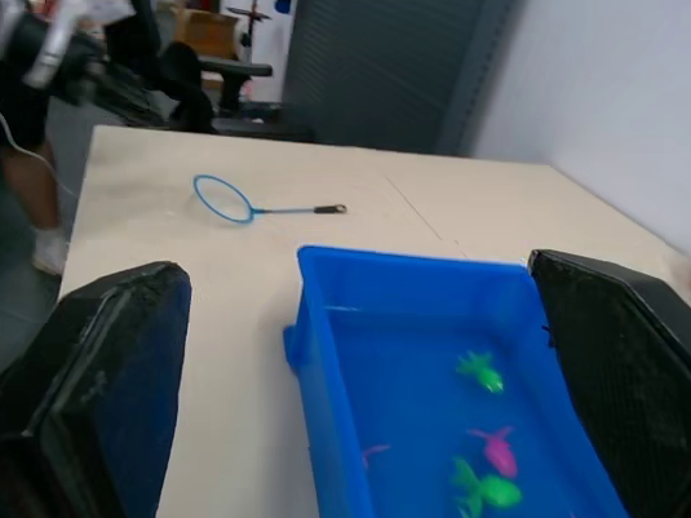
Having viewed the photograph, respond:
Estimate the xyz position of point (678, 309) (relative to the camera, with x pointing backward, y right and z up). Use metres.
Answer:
(-0.068, 0.045, -0.007)

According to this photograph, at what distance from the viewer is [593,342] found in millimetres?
78

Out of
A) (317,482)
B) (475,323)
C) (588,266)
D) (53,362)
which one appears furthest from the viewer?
(475,323)

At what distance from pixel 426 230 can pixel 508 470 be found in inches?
13.61

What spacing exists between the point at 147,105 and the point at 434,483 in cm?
42.1

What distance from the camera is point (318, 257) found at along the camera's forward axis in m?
0.335

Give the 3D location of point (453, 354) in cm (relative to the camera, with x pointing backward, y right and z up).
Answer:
(-38.3, 8.2, -7.2)

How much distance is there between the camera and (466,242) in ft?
1.961

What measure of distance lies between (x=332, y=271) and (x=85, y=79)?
11.01 inches

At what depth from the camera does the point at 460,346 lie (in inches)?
15.21

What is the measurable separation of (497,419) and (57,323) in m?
0.321

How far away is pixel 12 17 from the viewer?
387mm

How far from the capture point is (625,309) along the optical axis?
7.1cm

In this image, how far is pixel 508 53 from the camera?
1068mm

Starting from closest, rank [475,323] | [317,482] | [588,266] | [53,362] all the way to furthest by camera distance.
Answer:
[53,362]
[588,266]
[317,482]
[475,323]

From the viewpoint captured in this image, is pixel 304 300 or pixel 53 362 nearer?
pixel 53 362

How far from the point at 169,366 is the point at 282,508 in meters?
0.217

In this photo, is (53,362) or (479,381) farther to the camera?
(479,381)

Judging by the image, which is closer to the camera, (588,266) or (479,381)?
(588,266)

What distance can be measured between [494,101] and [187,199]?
0.803 metres

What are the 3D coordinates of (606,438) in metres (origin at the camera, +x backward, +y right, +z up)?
(-0.075, 0.039, -0.027)

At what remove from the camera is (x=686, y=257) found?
0.698 meters

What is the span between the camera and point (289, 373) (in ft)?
1.151
